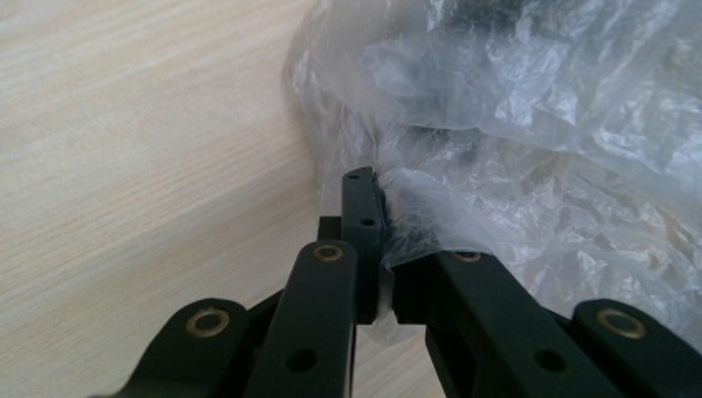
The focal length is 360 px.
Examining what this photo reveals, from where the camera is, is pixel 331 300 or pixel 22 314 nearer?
pixel 331 300

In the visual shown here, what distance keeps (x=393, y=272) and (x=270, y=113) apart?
0.092 meters

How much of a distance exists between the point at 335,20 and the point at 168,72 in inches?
2.63

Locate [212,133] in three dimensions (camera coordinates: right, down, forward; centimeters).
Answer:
(-5.3, -2.5, 13.7)

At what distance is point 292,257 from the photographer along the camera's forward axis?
13.9 cm

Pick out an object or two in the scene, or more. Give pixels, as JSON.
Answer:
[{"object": "bag", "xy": [530, 141]}]

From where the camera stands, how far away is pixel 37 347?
109 mm

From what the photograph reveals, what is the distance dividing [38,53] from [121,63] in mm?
24

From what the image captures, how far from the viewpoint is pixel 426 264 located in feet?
0.262

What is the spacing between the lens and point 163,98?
133 millimetres

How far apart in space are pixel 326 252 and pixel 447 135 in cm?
6.9

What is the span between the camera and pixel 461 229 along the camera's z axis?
8.2cm

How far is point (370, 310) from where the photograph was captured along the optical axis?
84mm

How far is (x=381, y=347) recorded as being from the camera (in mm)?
143

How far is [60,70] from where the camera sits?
12.3cm

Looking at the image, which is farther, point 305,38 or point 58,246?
point 305,38

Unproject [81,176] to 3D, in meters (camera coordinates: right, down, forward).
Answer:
(-0.091, -0.008, 0.120)
